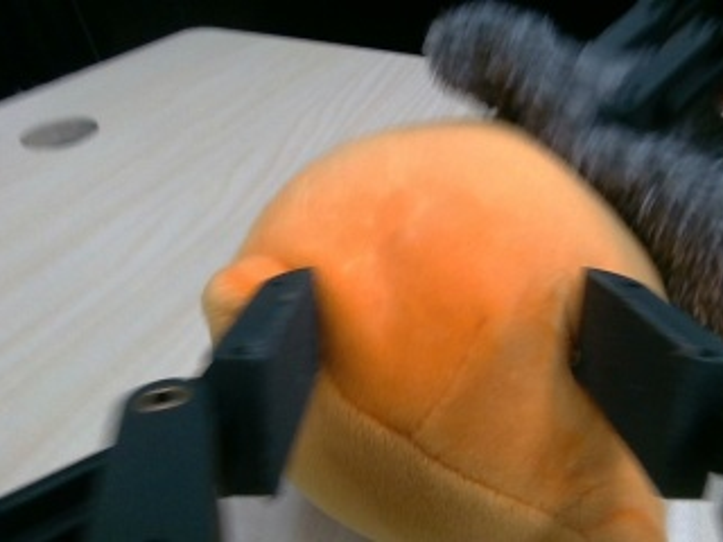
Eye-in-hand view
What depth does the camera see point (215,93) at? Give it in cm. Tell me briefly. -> Point (215,93) is at a depth of 41.4 cm.
